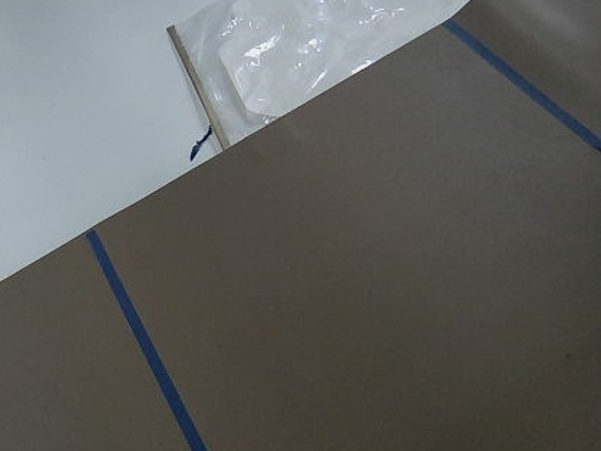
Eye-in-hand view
Question: How far away from the viewer does the point at (177,257) sit (m)?
Answer: 0.571

Question: the depth at the point at (537,400) (m)?
Answer: 0.470

Question: What's the distance from my viewpoint to the point at (192,346) (m)?
Answer: 0.526

Question: Give me the depth of the point at (471,85). (Unit: m)
Answer: 0.624

Question: If I'm looking through this camera, how far away is the point at (45,111) (m)?
Answer: 0.842

Question: Please tell me the depth of the point at (7,40) as seen from the camera. (Unit: m)
Answer: 0.931

Question: Can you tell how far the point at (172,161) is from the camera (m)?
Answer: 0.767

